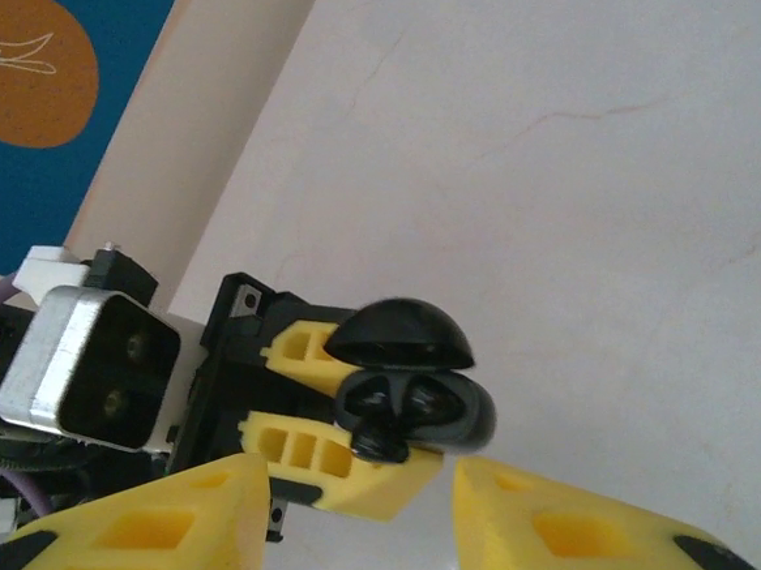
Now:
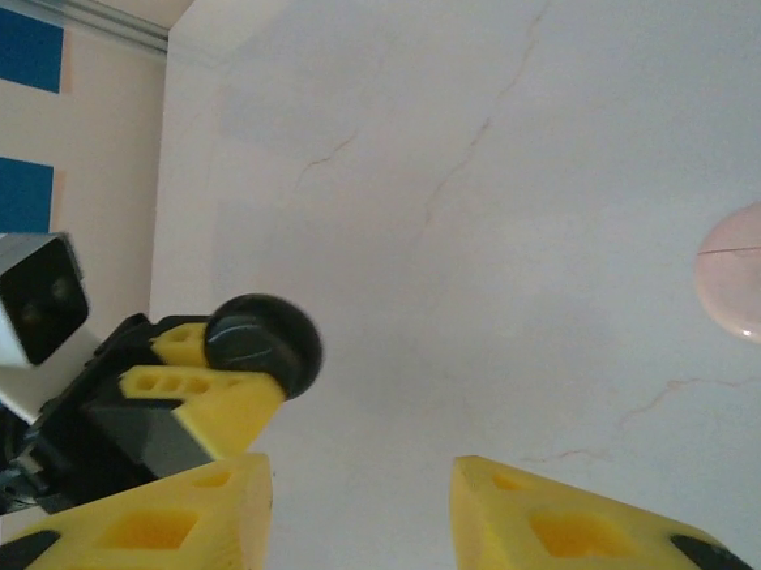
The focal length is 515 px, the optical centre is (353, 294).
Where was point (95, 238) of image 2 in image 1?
[196, 81]
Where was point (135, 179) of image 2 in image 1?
[260, 36]
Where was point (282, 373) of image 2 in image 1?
moved
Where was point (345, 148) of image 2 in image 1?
[631, 115]
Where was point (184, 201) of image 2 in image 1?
[326, 86]
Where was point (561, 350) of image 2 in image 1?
out of view
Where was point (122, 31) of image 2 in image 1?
out of view
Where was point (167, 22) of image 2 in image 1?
out of view
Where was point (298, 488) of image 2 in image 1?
hidden
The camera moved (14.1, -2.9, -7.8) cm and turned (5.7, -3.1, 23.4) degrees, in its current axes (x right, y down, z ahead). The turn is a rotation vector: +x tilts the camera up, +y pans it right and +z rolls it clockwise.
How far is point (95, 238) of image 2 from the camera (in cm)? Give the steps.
In image 1: (196, 81)
Lens distortion: small
Corrected for the turn = (196, 81) rotated by (-5.7, 3.1, -23.4) degrees = (171, 210)
Shift in x = 171 − 95 = 76 px
Pixels from centre = 171 − 353 = -182 px
Depth = (focal length × move right − pixels from centre × move ahead) ÷ shift = (515 × 14.1 − (-182) × (-7.8)) ÷ 76 = (7261.5 − 1419.6) ÷ 76 = 5841.9 ÷ 76 = 76.9 cm
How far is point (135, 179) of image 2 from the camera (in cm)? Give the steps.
In image 1: (260, 36)
Lens distortion: small
Corrected for the turn = (260, 36) rotated by (-5.7, 3.1, -23.4) degrees = (211, 147)
Shift in x = 211 − 135 = 76 px
Pixels from centre = 211 − 353 = -142 px
Depth = (focal length × move right − pixels from centre × move ahead) ÷ shift = (515 × 14.1 − (-142) × (-7.8)) ÷ 76 = (7261.5 − 1107.6) ÷ 76 = 6153.9 ÷ 76 = 81.0 cm
